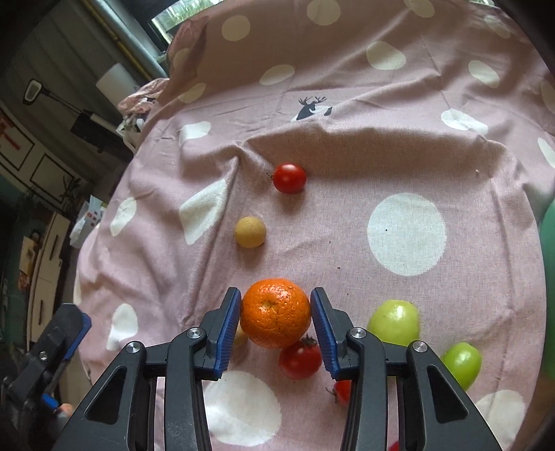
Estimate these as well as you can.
1. Tell me the distance from the viewpoint to the spot at pixel (285, 177). In mm, please. Answer in JSON.
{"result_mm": 181}
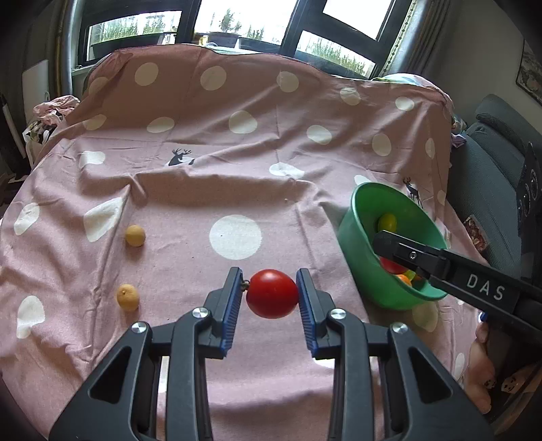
2. Tell me the distance from the viewpoint to the spot at pixel (175, 135). In mm, please. Answer in JSON.
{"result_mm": 382}
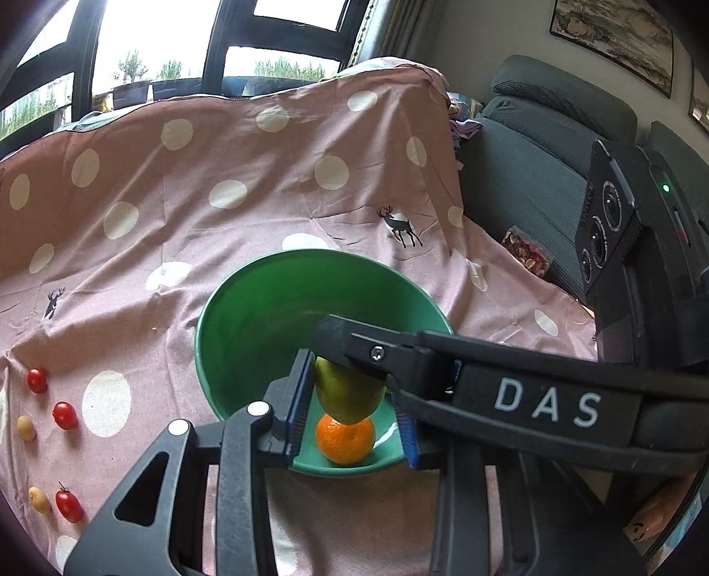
3. Tell me the distance from the viewpoint to the spot at pixel (349, 247). In mm, please. Answer in JSON.
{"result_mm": 426}
